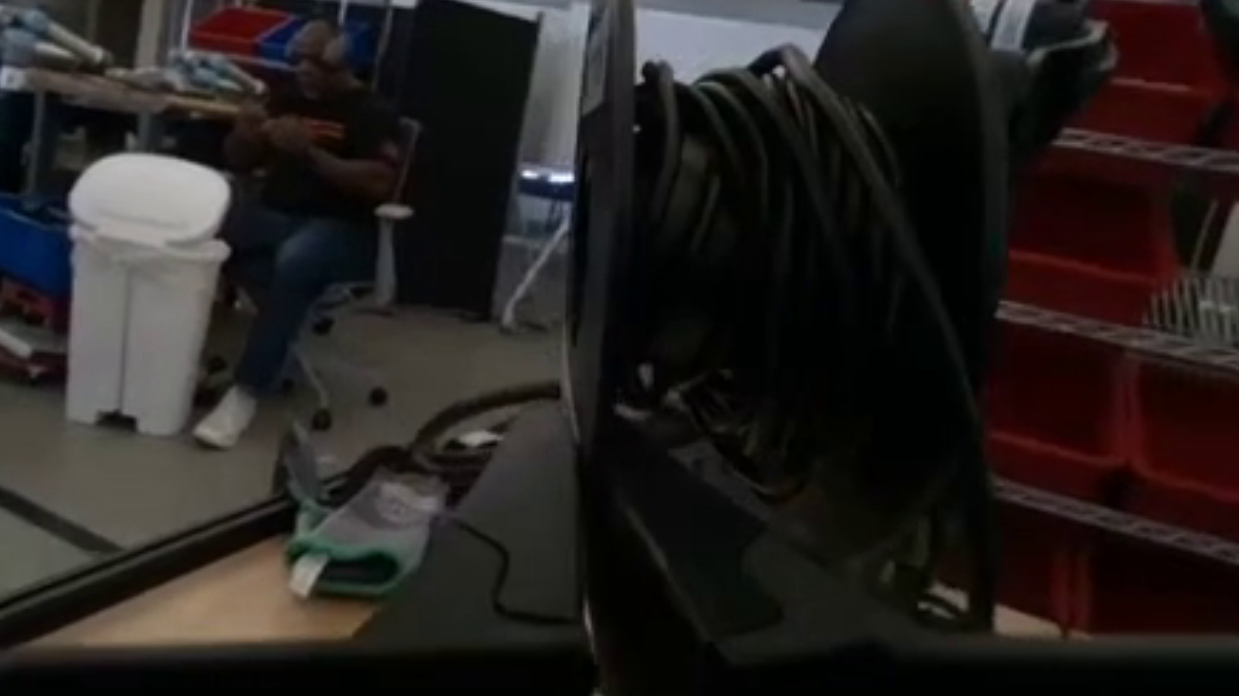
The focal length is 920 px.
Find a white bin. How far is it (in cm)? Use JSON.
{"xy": [152, 203], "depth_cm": 264.6}
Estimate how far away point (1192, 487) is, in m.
1.551
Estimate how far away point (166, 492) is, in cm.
238.9
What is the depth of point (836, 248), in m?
0.109
